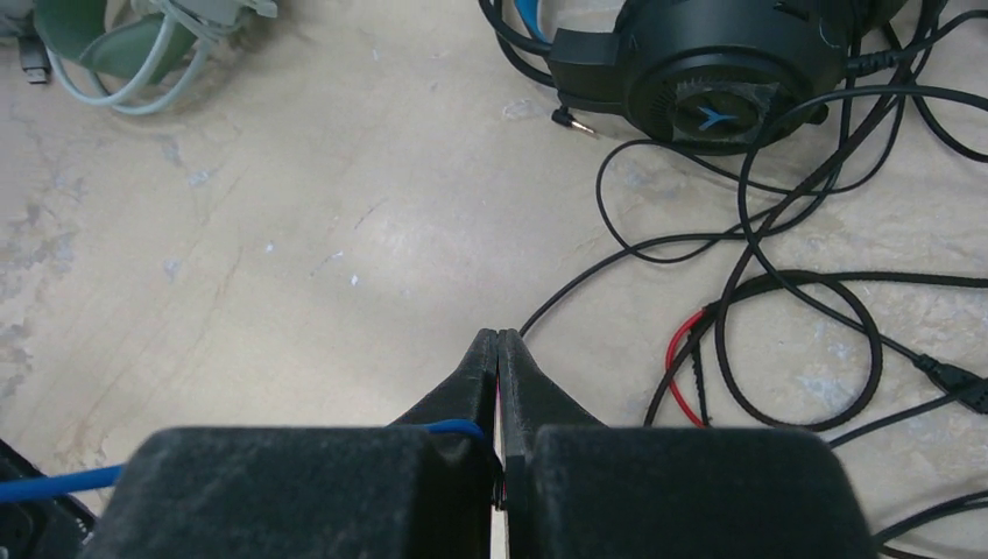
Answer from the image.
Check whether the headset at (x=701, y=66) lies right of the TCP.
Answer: yep
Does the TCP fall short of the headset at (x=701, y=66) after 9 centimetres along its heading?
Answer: yep
